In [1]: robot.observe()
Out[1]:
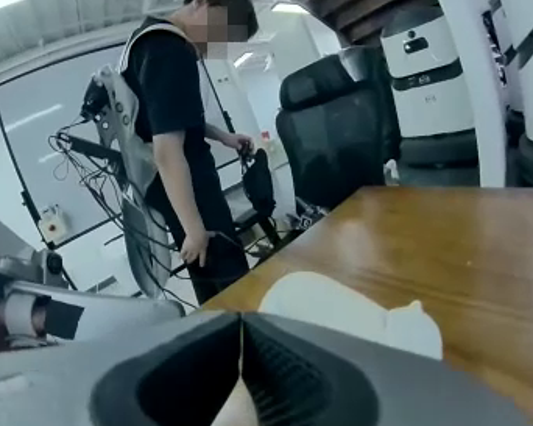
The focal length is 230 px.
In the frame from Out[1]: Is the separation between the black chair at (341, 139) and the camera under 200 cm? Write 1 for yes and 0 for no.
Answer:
1
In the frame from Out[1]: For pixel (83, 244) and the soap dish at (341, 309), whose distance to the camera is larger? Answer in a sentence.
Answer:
Comparing how far pixel (83, 244) and the soap dish at (341, 309) are from the camera, the farther is pixel (83, 244).
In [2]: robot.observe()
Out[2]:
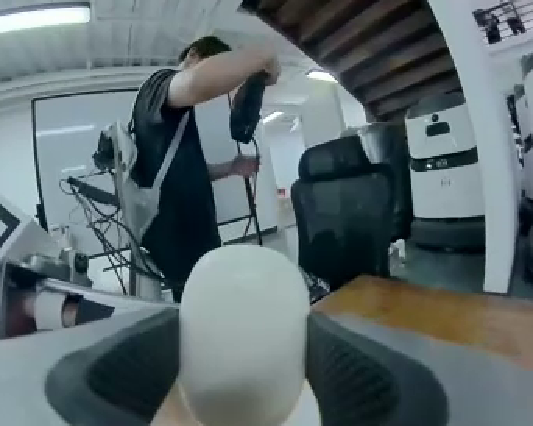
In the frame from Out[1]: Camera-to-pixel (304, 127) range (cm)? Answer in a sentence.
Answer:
Pixel (304, 127) sits 103.4 cm from the camera.
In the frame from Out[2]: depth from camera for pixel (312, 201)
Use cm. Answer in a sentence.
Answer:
In camera coordinates, pixel (312, 201) has a depth of 112.6 cm.
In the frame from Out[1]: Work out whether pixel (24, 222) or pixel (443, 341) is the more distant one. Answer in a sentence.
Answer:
Given pixel (24, 222) and pixel (443, 341), the farther one from the lens is pixel (24, 222).
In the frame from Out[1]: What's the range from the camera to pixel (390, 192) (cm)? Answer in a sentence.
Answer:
Measured from the camera, pixel (390, 192) is 49.4 cm away.
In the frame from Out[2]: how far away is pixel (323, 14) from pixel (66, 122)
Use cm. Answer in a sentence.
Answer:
The actual distance between pixel (66, 122) and pixel (323, 14) is close to 229.4 cm.
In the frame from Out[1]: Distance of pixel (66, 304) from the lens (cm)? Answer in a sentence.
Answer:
The picture puts pixel (66, 304) at a depth of 10.0 cm.
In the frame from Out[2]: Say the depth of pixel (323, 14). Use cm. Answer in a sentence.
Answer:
Relative to the camera, pixel (323, 14) sits at a depth of 177.8 cm.
